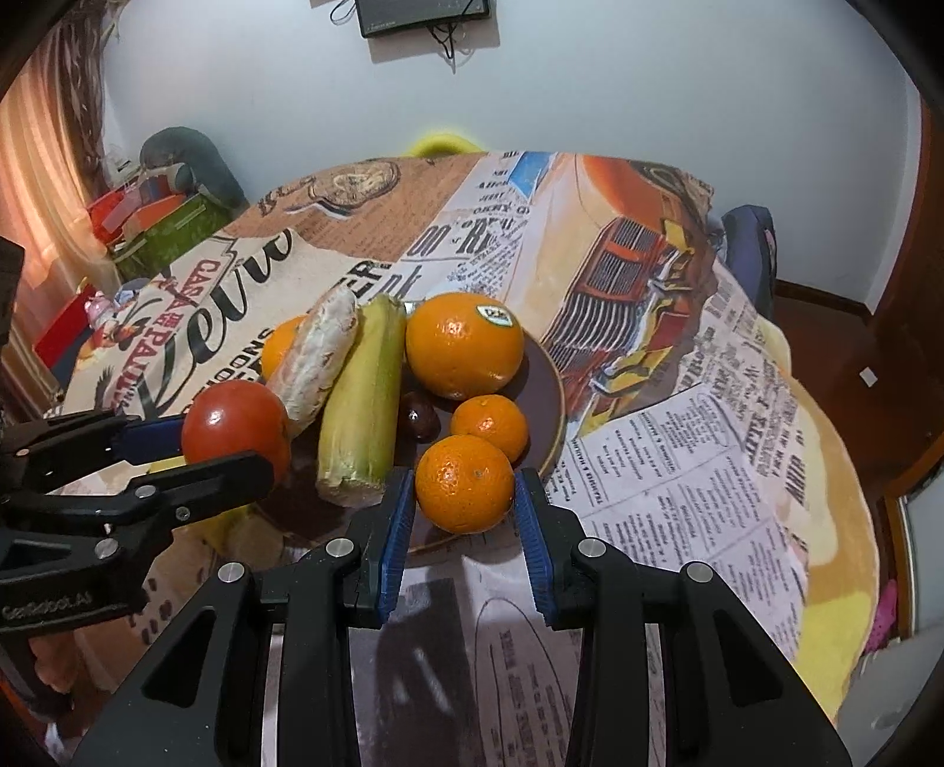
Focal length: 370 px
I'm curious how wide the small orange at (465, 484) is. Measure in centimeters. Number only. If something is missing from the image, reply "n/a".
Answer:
3.2
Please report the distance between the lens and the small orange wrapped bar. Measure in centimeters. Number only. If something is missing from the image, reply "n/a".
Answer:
n/a
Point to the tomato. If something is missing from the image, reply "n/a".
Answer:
(236, 422)
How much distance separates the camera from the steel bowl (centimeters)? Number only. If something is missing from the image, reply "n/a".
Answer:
n/a
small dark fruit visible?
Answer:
Yes.
